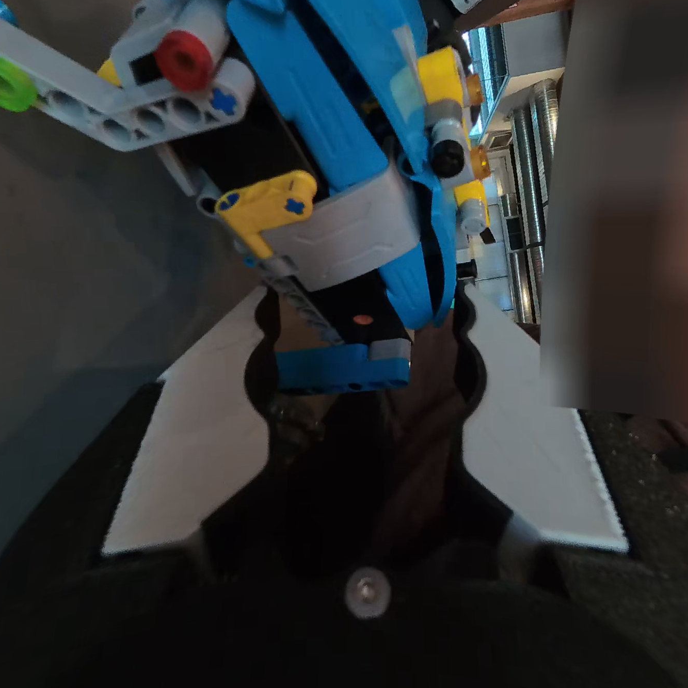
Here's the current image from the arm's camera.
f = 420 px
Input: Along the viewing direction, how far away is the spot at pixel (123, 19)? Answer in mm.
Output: 149 mm
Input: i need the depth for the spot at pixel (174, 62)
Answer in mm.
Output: 65 mm
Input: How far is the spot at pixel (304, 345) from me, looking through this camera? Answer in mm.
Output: 300 mm
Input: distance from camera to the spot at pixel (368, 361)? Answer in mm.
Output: 146 mm
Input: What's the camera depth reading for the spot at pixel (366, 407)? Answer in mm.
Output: 437 mm
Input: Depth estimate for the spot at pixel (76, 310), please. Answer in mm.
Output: 116 mm
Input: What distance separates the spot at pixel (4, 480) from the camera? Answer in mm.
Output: 94 mm
